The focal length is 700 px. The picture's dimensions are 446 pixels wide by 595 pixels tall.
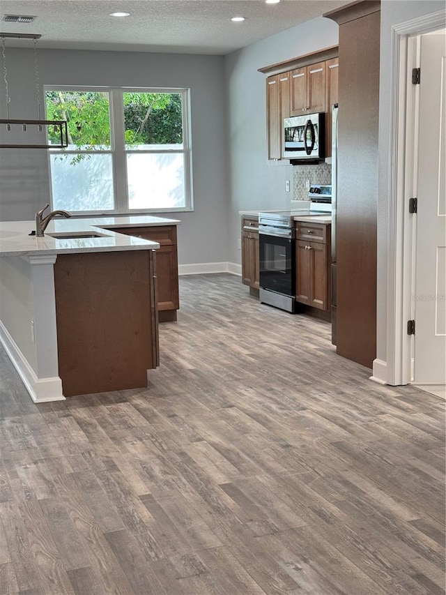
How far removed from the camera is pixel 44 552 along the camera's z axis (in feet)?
7.82

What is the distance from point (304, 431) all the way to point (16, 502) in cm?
144

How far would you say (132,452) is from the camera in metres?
3.27

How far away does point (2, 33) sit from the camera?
23.5 ft

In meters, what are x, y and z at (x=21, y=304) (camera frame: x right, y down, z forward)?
(-1.33, 0.05, 4.61)

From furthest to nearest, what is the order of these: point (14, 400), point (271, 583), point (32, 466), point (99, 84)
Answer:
point (99, 84) → point (14, 400) → point (32, 466) → point (271, 583)

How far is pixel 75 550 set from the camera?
2393 millimetres

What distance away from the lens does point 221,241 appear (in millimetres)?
9492

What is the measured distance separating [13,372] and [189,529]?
2.57 m

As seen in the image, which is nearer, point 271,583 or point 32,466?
point 271,583

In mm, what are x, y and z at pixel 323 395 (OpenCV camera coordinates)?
(589, 574, 4098)

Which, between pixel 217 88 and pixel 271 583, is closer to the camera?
pixel 271 583

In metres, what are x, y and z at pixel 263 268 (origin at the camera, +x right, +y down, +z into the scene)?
(0.41, -0.30, 7.02)

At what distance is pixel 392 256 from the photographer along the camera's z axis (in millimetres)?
4094

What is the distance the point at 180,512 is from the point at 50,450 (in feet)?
3.03

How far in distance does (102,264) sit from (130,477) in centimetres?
154

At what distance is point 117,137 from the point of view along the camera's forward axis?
28.9 ft

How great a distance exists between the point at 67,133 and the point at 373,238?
536cm

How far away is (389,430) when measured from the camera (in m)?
3.48

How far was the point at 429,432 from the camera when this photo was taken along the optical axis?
345 centimetres

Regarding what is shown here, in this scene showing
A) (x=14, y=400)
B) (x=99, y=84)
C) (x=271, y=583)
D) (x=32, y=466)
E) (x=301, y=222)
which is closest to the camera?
(x=271, y=583)

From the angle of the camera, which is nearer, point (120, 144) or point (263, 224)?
point (263, 224)

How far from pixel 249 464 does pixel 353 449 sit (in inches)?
20.2
